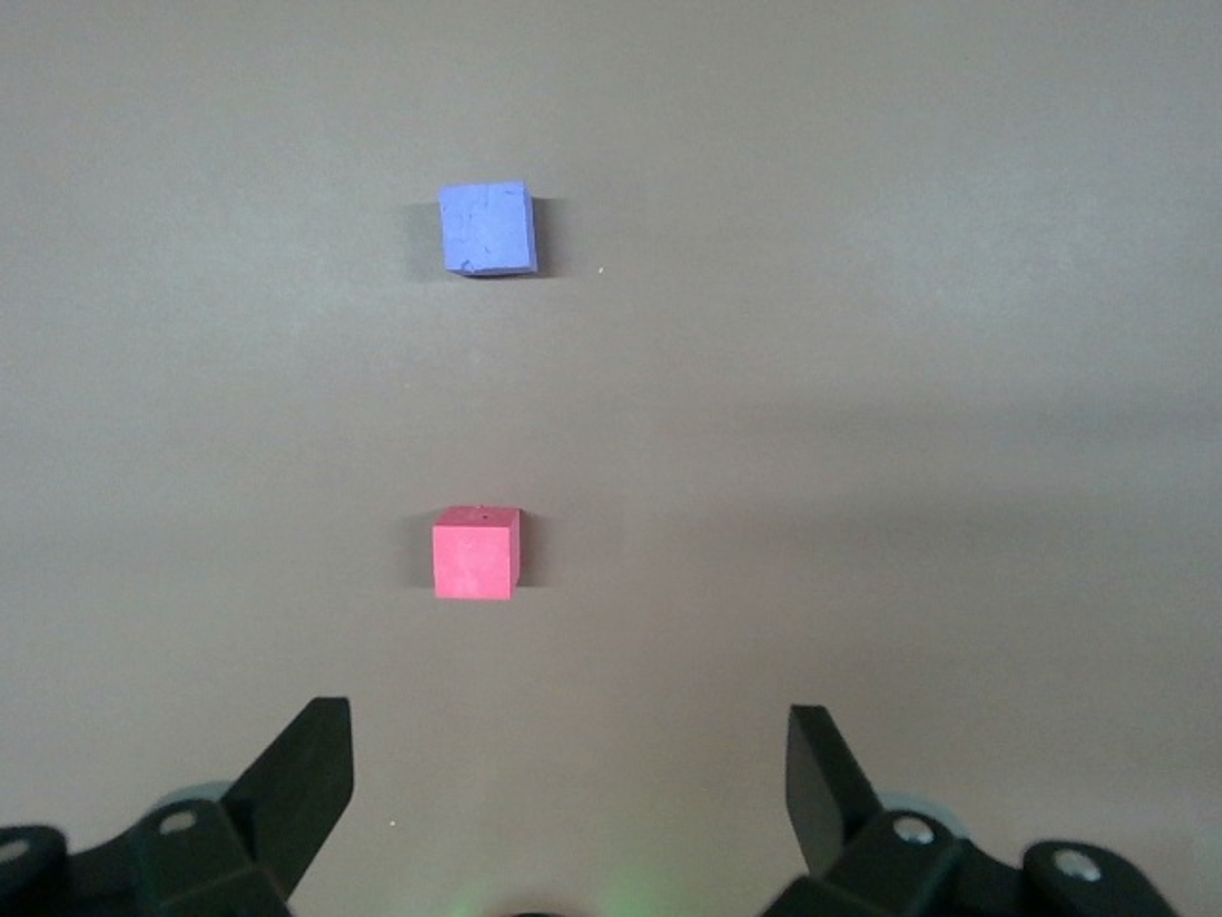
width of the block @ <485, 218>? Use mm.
64 mm
